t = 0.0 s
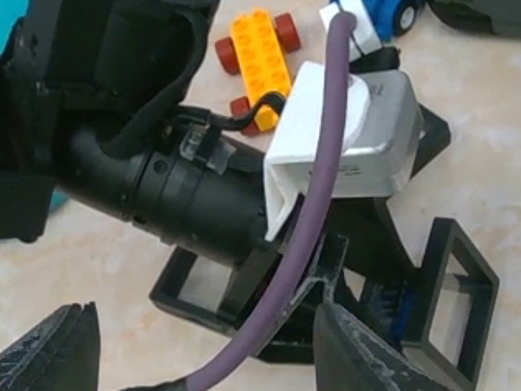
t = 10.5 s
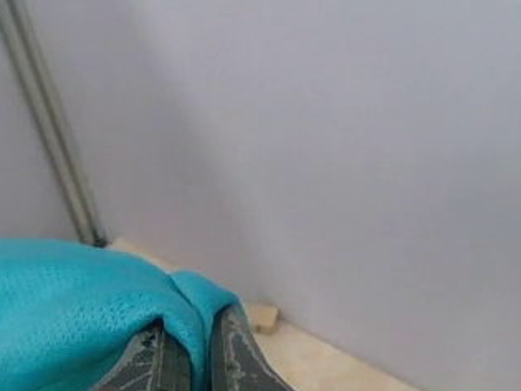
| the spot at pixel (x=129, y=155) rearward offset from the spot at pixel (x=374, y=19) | 326 millimeters |
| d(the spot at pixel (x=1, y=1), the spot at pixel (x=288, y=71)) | 372 millimeters |
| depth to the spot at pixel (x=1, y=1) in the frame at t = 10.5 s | 789 millimeters |
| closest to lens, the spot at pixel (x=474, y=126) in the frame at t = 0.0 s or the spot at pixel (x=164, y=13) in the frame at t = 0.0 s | the spot at pixel (x=164, y=13) in the frame at t = 0.0 s |
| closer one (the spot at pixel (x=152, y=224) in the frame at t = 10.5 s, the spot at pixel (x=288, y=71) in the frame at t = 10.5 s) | the spot at pixel (x=288, y=71) in the frame at t = 10.5 s |
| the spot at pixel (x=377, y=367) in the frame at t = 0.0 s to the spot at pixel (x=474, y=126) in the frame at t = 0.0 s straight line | 394 millimeters |
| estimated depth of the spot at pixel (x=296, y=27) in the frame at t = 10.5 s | 591 millimeters |
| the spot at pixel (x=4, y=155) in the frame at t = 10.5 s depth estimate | 878 millimeters |
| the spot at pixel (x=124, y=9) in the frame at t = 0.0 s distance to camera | 267 millimeters |
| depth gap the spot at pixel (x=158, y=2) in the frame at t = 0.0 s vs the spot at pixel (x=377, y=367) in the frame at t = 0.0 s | 160 millimeters |
